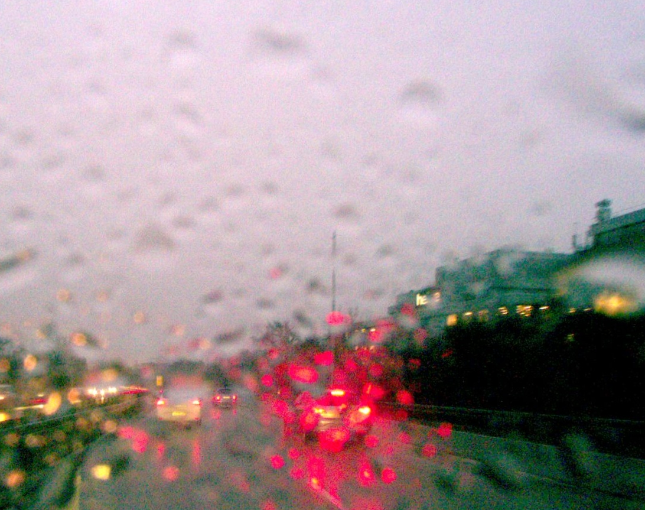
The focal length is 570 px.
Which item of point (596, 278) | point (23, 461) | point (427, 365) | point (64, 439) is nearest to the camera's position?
point (23, 461)

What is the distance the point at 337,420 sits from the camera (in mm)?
14226

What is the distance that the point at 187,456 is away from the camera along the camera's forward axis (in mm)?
18887

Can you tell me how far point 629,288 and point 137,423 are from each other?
692 inches

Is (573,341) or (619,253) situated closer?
(573,341)

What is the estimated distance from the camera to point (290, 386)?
47.1ft

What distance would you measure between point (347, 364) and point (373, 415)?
1414 mm

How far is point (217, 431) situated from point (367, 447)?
720cm

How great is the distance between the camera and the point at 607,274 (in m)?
22.8

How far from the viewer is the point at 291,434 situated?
1400 cm

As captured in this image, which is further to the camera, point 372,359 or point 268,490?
point 372,359

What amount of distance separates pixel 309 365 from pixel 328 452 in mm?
2189

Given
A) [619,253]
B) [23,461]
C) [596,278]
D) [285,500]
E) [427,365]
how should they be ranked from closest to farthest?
[285,500] → [23,461] → [596,278] → [427,365] → [619,253]

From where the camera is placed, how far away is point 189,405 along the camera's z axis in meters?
19.5

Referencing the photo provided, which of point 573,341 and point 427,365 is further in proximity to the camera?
point 427,365

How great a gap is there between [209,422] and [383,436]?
25.3ft

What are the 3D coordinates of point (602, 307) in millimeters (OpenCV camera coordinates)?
(9327, 2072, 22871)

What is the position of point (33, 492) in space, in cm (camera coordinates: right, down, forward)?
(-404, 322, 700)

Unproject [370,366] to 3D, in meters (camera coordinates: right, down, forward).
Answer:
(1.11, 2.72, 14.63)

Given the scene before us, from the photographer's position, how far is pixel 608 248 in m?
73.0

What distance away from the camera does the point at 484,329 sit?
89.9ft

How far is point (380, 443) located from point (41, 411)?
8385 mm

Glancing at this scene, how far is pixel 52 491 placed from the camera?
7.21 m
